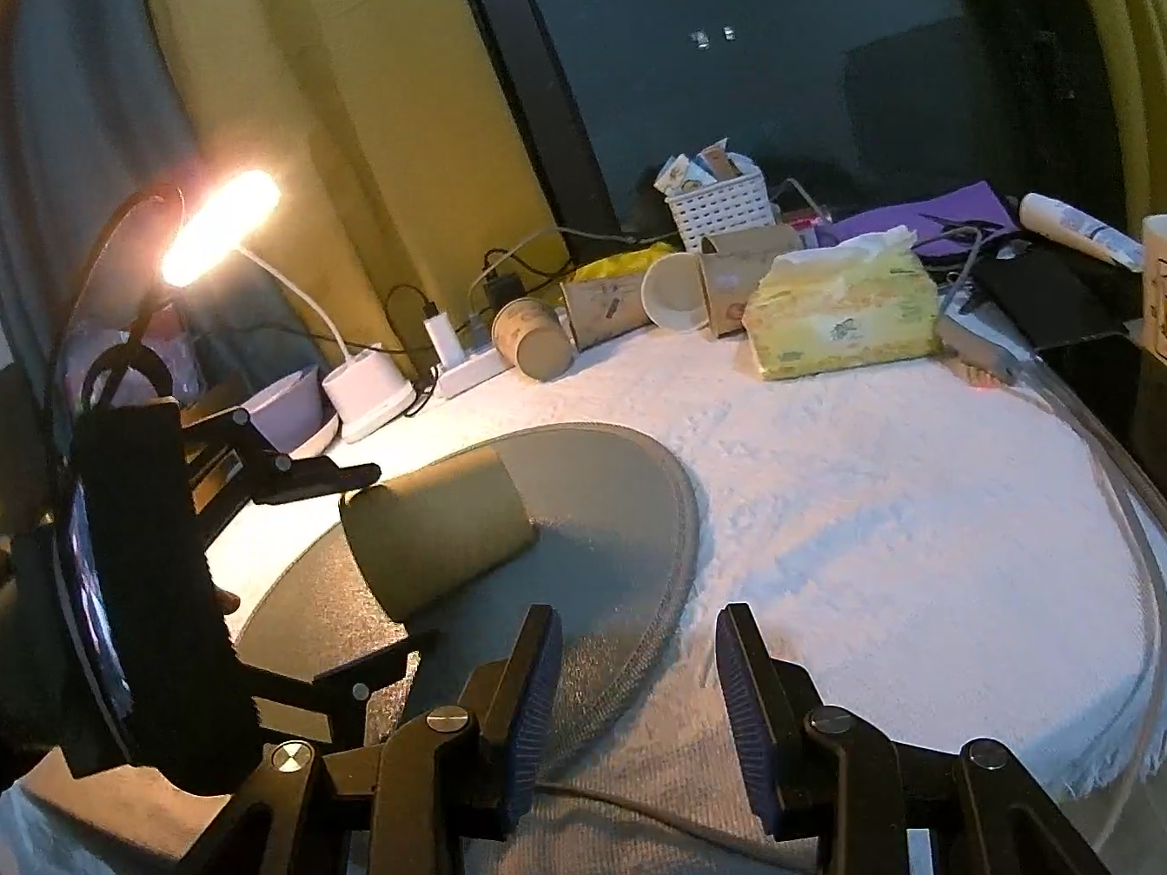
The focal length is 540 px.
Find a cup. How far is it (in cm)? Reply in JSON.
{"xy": [441, 532], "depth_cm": 23.5}
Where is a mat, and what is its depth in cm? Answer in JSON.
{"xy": [611, 501], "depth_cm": 27.4}
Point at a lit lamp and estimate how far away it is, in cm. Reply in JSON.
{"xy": [220, 228], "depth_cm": 35.7}
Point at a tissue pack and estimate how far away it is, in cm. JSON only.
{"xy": [845, 319], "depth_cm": 28.8}
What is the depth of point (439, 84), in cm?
44.5
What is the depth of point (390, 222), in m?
0.524
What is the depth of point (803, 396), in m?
0.301
